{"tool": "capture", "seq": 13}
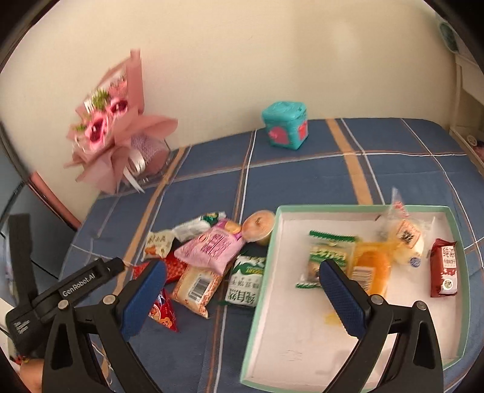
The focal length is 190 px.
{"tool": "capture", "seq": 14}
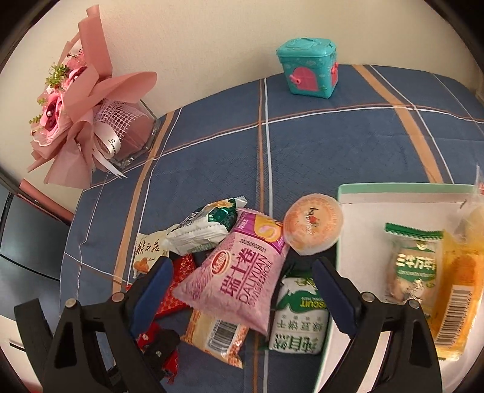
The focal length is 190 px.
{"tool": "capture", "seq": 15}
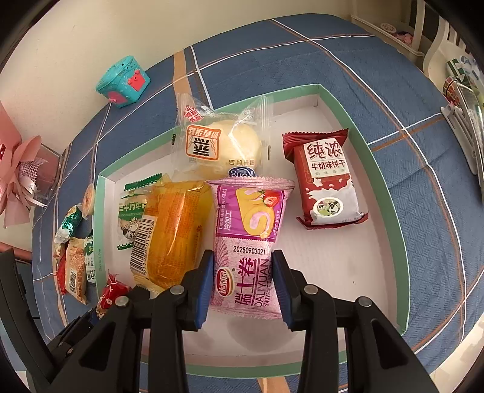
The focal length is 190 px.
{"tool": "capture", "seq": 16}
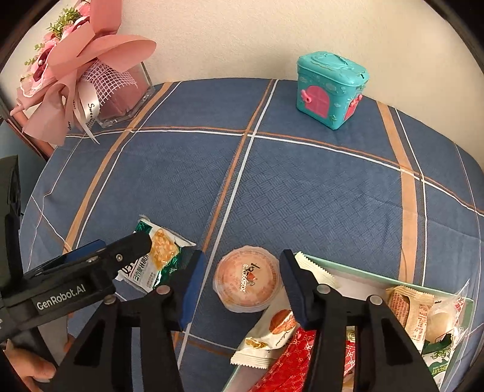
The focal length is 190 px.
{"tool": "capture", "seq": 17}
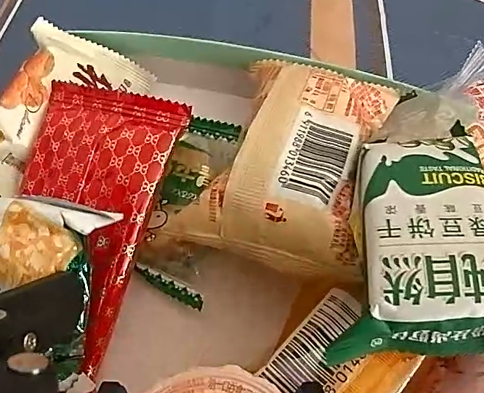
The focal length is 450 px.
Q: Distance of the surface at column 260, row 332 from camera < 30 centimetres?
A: Yep.
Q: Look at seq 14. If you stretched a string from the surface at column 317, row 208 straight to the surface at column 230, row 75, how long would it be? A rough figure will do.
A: 34 centimetres.
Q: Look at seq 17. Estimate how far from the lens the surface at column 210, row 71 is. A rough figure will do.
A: 21 centimetres.
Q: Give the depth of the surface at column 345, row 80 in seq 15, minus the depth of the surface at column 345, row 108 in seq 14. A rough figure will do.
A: -4 centimetres.
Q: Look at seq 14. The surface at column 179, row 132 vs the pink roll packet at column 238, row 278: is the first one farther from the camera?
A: Yep.
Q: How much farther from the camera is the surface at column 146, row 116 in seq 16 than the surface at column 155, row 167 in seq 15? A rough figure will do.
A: 8 centimetres.
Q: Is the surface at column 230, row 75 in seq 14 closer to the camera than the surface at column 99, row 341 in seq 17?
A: Nope.
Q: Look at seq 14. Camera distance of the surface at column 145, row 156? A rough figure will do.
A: 34 centimetres.
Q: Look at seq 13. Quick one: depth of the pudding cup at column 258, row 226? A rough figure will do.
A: 24 centimetres.
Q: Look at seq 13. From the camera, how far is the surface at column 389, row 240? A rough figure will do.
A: 17 centimetres.
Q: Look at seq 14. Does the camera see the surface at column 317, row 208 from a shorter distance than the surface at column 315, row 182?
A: Yep.
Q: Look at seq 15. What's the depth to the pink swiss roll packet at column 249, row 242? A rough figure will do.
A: 11 centimetres.
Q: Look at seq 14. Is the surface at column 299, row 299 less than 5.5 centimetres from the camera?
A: Nope.
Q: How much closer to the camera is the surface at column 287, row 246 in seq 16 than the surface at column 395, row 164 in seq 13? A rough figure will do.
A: 10 centimetres.
